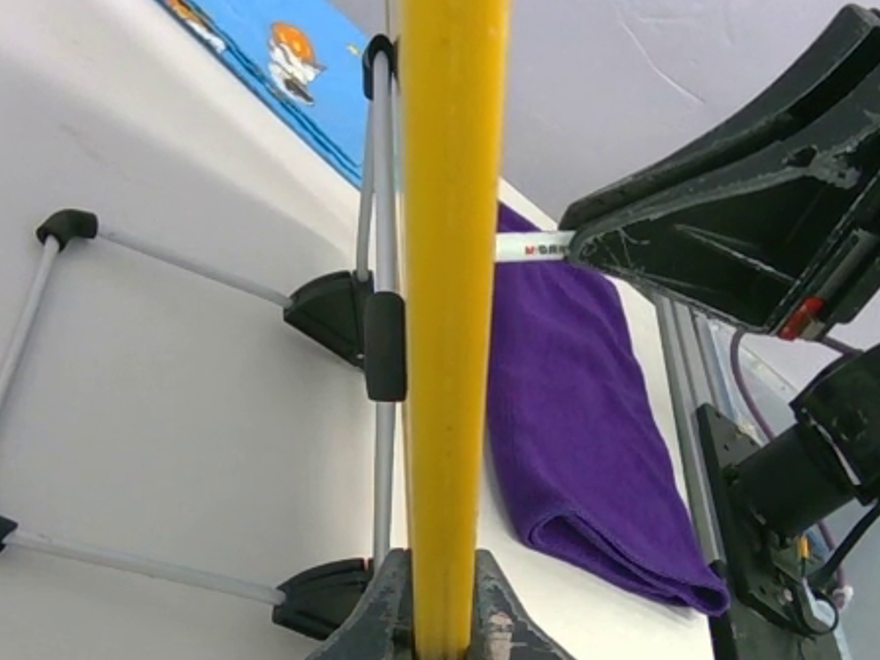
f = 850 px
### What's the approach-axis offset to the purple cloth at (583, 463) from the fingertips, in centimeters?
20 centimeters

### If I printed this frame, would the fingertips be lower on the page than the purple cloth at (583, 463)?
yes

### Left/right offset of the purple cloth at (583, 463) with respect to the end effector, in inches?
3 inches to the right

